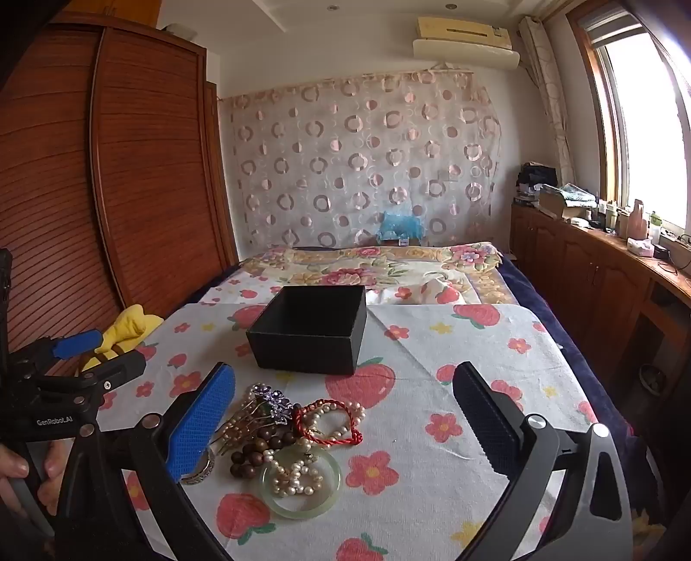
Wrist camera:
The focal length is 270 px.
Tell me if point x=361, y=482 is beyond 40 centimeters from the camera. No.
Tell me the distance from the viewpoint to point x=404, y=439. It's about 21.4 centimeters away.
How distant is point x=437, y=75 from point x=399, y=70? Roughly 30.8 centimeters in a straight line.
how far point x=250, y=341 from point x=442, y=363 I get 23.3 centimeters.
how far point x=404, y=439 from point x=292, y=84 It comes to 242.8 centimeters.
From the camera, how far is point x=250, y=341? The depth is 30.4 centimeters.
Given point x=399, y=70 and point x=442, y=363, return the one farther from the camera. Point x=399, y=70, by depth.
